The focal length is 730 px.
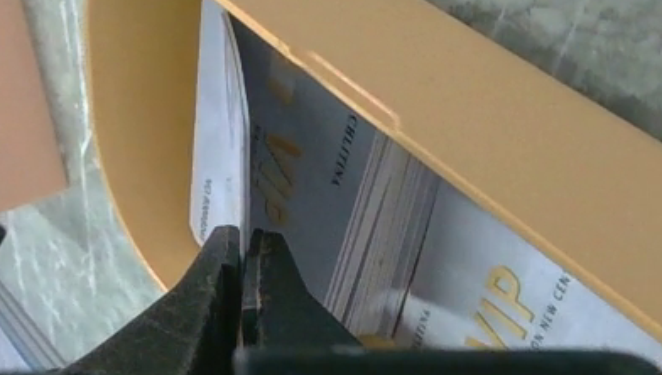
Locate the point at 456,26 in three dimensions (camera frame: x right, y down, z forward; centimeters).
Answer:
(2.4, -3.1, 14.0)

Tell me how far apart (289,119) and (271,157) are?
14 millimetres

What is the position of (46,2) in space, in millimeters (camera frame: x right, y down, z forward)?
(-131, -85, 324)

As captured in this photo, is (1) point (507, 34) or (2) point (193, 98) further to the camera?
(2) point (193, 98)

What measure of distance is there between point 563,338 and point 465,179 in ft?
0.202

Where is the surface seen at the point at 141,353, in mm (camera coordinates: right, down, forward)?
(-21, 18, 81)

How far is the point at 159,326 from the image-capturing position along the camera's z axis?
9.1 cm

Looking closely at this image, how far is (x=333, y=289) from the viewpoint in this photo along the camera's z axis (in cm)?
17.7

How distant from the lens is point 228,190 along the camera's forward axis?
0.185m

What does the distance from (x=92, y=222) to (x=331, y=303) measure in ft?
0.788

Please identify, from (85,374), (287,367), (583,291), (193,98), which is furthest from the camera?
(193,98)

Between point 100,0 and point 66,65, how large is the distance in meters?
0.165

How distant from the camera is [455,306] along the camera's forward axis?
17.1 cm

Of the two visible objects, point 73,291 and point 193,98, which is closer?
point 193,98

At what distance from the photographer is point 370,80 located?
0.118 metres

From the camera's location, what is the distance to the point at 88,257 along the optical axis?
408 millimetres

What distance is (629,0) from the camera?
0.397 ft

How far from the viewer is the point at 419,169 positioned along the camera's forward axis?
0.159 m

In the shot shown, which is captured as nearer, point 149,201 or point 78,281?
point 149,201

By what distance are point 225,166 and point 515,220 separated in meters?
0.100

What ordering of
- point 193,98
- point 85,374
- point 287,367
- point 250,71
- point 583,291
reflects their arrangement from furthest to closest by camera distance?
point 193,98 > point 250,71 > point 583,291 > point 85,374 > point 287,367

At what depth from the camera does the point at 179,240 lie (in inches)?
8.35
